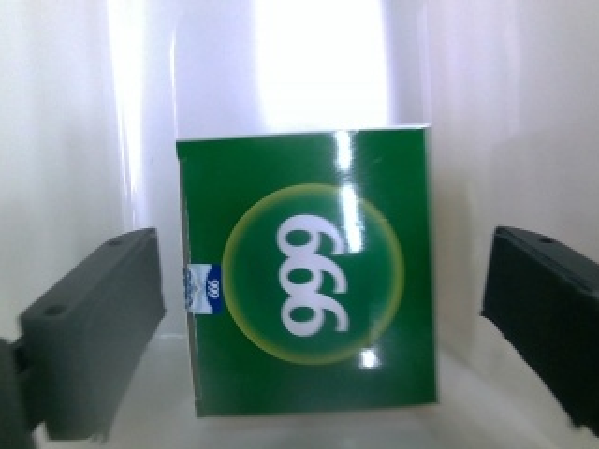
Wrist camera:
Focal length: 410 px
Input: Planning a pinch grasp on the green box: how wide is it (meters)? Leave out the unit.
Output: 0.075
